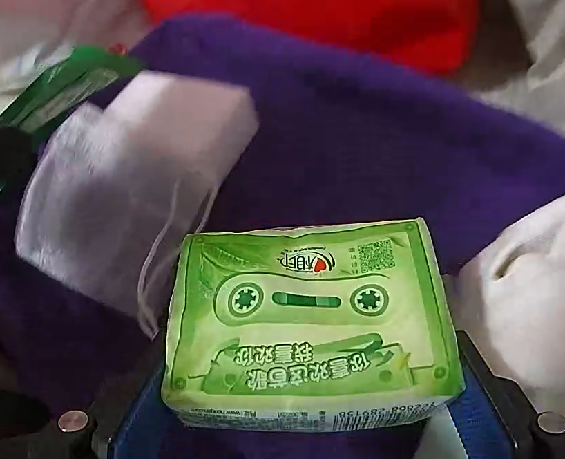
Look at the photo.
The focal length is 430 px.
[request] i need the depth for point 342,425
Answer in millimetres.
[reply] 98
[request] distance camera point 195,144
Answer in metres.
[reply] 0.193
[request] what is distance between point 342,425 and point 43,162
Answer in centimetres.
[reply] 19.8
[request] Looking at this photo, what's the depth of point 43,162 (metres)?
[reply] 0.203
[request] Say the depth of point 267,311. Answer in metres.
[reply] 0.107
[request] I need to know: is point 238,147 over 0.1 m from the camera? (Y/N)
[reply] Y
